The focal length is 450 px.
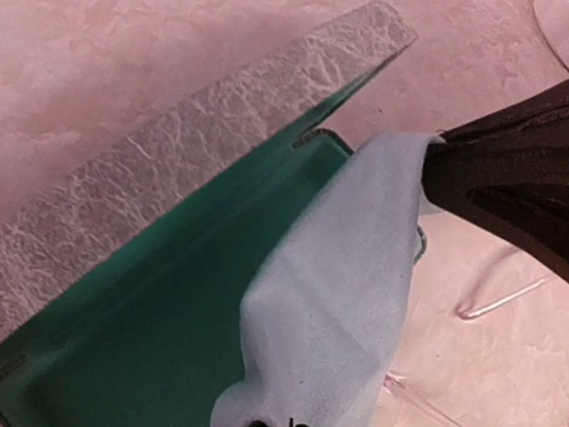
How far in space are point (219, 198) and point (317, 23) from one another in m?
0.118

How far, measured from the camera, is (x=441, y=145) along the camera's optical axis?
11.7 cm

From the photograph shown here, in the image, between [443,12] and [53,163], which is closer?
[53,163]

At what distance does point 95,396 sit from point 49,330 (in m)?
0.027

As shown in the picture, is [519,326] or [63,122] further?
[519,326]

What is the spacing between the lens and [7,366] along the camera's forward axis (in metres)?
0.113

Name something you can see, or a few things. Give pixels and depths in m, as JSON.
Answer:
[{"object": "open grey case", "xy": [119, 233], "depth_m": 0.075}, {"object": "pale blue cloth", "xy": [335, 283], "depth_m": 0.102}]

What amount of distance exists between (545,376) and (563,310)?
0.042 meters

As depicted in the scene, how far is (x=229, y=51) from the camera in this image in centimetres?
20.0

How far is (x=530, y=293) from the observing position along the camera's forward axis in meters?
0.213

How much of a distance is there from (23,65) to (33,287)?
0.141 meters

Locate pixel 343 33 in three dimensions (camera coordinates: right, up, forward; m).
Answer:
(0.015, 0.046, 0.109)

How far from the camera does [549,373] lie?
0.660 feet

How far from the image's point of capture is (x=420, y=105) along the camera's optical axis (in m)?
0.230

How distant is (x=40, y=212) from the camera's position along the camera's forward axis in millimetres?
70

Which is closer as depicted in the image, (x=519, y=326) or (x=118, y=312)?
(x=118, y=312)

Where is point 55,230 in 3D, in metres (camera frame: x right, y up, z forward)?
(-0.039, -0.003, 0.070)

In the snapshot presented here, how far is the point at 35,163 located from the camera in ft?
0.501
